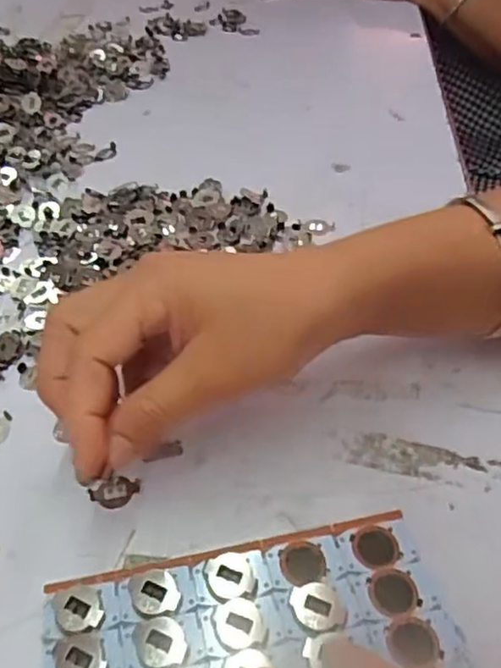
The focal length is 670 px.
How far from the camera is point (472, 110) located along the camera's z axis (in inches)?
28.59

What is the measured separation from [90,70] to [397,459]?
0.476 metres

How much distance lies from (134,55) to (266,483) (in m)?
0.481

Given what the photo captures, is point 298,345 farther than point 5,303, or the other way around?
point 5,303

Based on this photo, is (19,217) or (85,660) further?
(19,217)

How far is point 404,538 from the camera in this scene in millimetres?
291

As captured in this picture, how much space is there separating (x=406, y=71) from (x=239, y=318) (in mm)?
401

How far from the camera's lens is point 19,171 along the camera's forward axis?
49.4 centimetres

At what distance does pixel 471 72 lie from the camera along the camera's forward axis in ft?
2.303

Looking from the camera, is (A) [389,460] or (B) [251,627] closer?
(B) [251,627]

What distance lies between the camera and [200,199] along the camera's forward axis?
45.4 cm

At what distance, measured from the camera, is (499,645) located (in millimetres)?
264

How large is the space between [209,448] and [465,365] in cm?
13.8

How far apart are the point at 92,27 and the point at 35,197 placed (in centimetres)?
31.8

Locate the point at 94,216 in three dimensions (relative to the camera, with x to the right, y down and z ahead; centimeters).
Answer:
(-10.9, -8.2, 44.9)

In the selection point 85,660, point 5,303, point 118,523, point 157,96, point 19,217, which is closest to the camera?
point 85,660

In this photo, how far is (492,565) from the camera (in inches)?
11.25

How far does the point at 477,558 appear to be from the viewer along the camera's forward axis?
0.287 metres

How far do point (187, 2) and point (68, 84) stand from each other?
0.747ft

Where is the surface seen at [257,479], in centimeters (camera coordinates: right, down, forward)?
(0.3, 6.5, 31.4)

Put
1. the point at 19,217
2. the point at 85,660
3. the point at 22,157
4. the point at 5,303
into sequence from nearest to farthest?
the point at 85,660 → the point at 5,303 → the point at 19,217 → the point at 22,157

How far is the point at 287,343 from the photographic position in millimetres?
278

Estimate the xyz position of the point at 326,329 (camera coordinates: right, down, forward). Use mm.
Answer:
(31, -2, 284)
